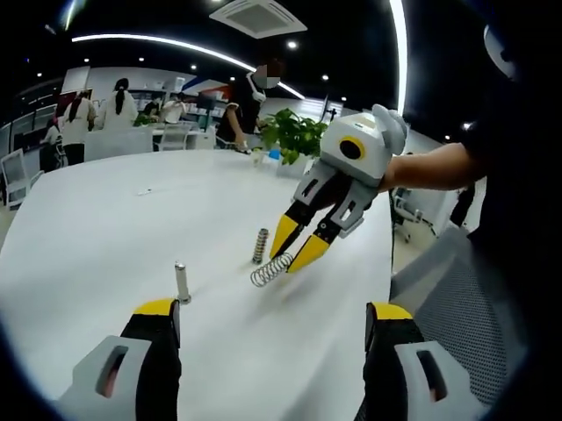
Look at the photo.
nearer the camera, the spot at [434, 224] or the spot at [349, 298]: the spot at [349, 298]
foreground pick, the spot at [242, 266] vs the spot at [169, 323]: the spot at [169, 323]
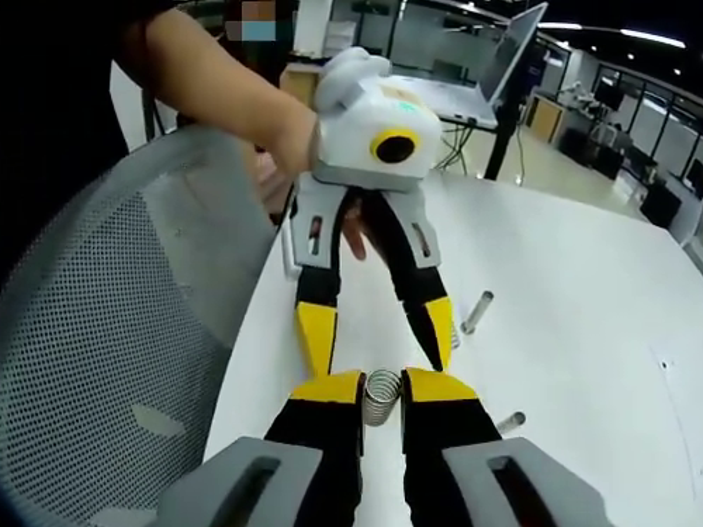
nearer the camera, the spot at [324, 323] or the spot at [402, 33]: the spot at [324, 323]
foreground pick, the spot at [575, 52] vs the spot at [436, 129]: the spot at [436, 129]
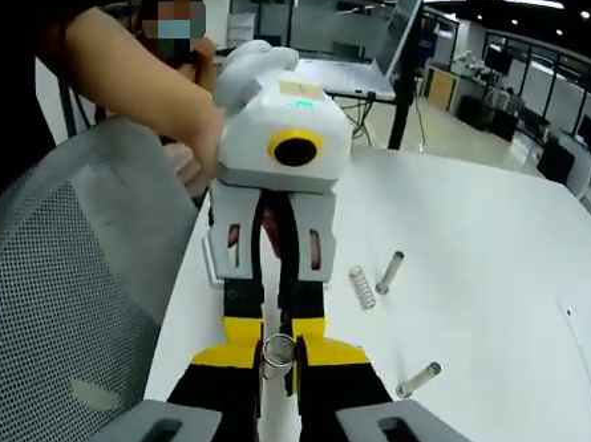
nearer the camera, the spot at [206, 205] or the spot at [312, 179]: the spot at [312, 179]
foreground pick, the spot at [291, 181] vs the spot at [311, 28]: the spot at [291, 181]
